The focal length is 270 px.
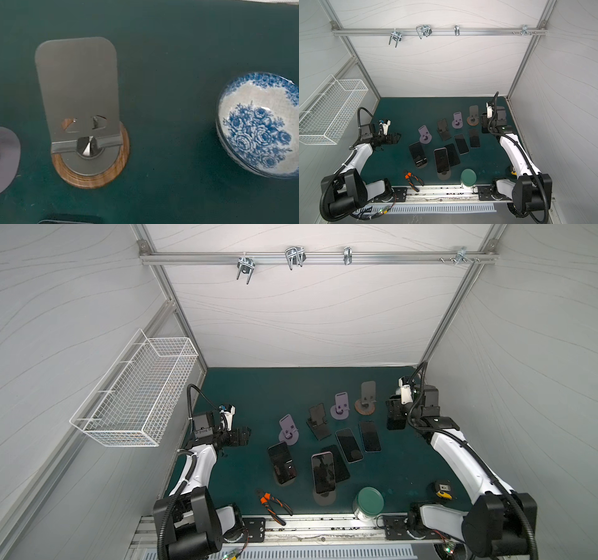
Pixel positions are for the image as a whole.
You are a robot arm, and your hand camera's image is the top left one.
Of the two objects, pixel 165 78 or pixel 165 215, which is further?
pixel 165 78

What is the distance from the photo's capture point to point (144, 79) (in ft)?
1.231

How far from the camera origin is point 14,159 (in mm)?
302

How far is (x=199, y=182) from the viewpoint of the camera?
319mm

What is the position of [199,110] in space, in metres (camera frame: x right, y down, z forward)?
(0.066, -0.002, 0.363)

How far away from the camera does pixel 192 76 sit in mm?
385

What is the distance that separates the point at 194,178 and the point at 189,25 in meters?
0.229

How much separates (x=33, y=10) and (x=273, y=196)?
0.417 metres

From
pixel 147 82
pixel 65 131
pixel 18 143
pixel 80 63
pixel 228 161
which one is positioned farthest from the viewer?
pixel 147 82

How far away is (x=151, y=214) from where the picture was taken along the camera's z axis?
0.973 feet

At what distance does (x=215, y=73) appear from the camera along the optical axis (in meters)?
0.392

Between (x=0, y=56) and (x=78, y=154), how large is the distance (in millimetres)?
187

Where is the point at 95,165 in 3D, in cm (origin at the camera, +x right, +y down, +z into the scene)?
(-6.2, 5.7, 30.3)

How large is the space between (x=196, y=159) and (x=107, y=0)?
28.0 centimetres

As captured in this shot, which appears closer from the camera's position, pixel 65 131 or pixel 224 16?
pixel 65 131

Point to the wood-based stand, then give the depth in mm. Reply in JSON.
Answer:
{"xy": [90, 163], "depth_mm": 303}

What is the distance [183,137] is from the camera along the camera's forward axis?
34.2 centimetres

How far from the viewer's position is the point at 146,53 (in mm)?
394
